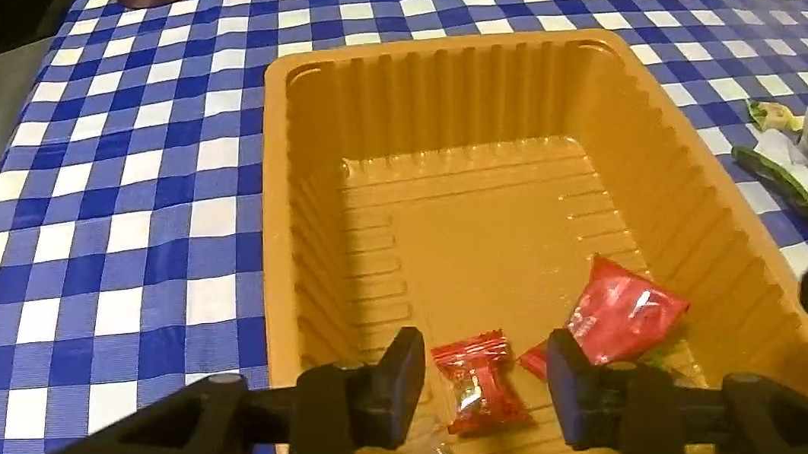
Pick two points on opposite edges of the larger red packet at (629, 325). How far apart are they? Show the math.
Real size ≈ 4.2 cm
Edge pixels: (578, 299), (658, 341)
Size in the image = √((658 - 578)² + (341 - 299)²) = 90 px
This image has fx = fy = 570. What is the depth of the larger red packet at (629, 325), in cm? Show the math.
Distance from the camera = focal length · real size / size in the image = 570 · 4.2 / 90 = 26.6 cm
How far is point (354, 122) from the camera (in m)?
0.32
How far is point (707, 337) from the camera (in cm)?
25.8
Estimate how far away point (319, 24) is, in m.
0.45
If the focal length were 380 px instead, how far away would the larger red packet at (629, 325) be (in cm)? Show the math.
Distance from the camera = focal length · real size / size in the image = 380 · 4.2 / 90 = 17.7 cm
